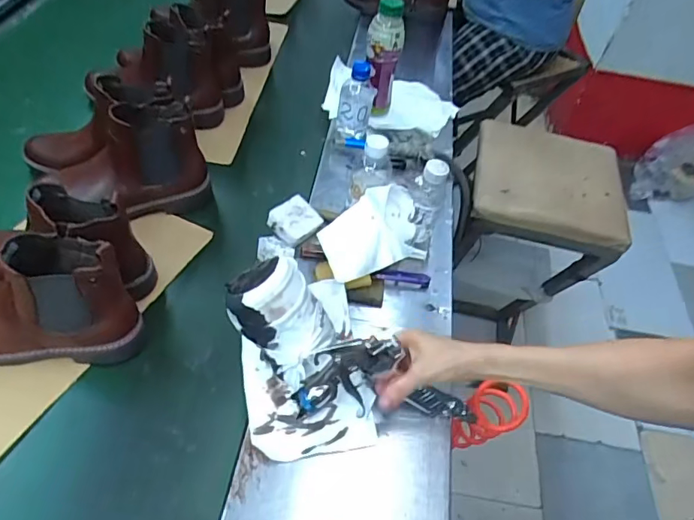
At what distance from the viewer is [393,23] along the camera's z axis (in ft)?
2.728

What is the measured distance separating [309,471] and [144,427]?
7.67 inches

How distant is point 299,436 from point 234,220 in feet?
1.352

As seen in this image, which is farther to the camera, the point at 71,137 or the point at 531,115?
the point at 531,115

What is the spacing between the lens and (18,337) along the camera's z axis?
55.5 centimetres

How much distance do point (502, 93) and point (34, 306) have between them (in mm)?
1211

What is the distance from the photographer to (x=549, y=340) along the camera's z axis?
180.8 centimetres

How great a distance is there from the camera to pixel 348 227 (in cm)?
70.0

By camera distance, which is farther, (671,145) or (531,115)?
(671,145)

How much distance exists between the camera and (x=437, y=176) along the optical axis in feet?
2.197

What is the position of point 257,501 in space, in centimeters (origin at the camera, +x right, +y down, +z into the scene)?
(-9.2, 24.7, 50.3)

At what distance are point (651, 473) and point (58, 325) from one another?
1574 millimetres

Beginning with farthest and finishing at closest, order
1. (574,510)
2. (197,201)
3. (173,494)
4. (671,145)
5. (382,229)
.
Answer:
(671,145) > (574,510) > (197,201) > (382,229) > (173,494)

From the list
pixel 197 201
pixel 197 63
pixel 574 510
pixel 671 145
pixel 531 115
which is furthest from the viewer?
pixel 671 145

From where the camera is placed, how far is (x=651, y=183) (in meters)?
2.251

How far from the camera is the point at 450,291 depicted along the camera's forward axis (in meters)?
0.703

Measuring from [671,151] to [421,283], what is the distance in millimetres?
2087

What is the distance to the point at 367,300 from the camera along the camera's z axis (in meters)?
0.675

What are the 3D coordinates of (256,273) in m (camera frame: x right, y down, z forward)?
(-0.100, 0.014, 0.542)

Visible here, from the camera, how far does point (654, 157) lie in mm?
2225

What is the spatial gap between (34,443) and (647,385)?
2.020 ft

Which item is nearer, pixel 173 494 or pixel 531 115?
pixel 173 494

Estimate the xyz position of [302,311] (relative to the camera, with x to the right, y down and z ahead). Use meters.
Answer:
(-0.048, 0.056, 0.531)
